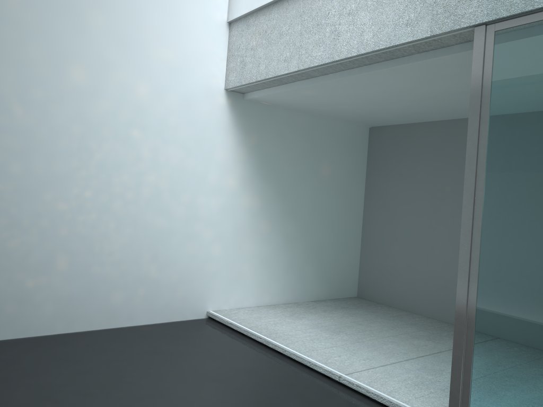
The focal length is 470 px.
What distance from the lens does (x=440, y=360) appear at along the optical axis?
135 inches

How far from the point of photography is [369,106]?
4374 millimetres

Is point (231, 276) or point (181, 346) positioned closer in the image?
point (181, 346)

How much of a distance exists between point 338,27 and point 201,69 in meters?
1.47

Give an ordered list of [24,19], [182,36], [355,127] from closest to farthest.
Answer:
[24,19]
[182,36]
[355,127]

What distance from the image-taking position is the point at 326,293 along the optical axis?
522 cm

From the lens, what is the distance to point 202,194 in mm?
4235

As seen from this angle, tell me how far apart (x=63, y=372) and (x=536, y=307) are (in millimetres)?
2604

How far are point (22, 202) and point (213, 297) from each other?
1830 mm

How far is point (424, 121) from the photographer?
4934 millimetres

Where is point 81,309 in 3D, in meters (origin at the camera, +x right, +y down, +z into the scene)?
(-1.46, 0.94, 3.63)

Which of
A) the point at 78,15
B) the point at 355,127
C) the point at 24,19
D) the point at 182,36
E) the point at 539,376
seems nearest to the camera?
the point at 539,376

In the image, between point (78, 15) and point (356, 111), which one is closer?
point (78, 15)

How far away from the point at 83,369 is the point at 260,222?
2166 mm

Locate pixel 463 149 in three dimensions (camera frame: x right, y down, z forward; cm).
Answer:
(187, -37, 457)

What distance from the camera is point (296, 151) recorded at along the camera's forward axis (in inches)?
192

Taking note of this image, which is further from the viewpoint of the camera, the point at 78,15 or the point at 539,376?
the point at 78,15

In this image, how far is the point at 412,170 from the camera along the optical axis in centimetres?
502

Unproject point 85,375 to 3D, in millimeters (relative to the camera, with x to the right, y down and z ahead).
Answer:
(-1111, 1126, 2801)

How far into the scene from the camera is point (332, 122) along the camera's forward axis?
17.0 ft

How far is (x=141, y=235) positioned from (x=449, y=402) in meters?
2.60

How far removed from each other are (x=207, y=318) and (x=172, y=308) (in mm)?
367

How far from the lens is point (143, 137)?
3889mm
